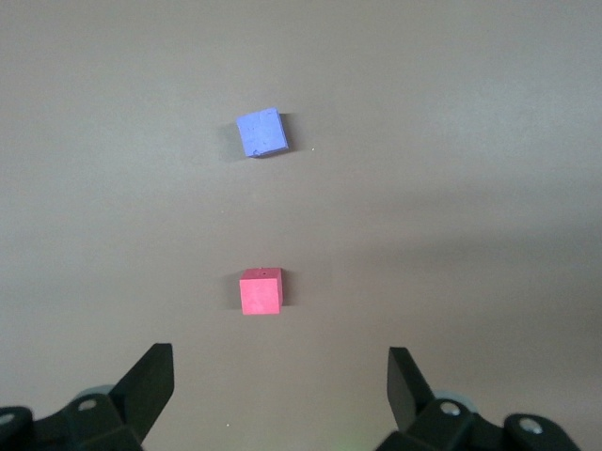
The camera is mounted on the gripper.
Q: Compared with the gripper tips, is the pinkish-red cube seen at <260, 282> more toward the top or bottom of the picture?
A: The pinkish-red cube seen at <260, 282> is closer to the top edge than the gripper tips.
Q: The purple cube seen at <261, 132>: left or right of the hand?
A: With respect to the fingers, the purple cube seen at <261, 132> is located on the left.
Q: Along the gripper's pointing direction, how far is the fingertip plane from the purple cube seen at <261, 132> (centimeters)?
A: Counting only the direction the gripper points, the purple cube seen at <261, 132> is ahead of the jaw tips by 38.8 centimeters.
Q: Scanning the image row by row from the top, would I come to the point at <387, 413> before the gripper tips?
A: No.
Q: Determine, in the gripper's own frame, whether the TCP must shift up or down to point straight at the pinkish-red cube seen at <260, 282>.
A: To aim directly at the pinkish-red cube seen at <260, 282>, the end effector must shift, in its own frame, down.
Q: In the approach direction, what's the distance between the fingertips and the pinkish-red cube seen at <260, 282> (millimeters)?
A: The along-axis distance from the fingertips to the pinkish-red cube seen at <260, 282> works out to 406 millimeters.
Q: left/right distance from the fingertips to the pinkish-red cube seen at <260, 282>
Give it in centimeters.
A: I need to move sideways to line up with the pinkish-red cube seen at <260, 282>, and the move is 5.9 centimeters to the left.
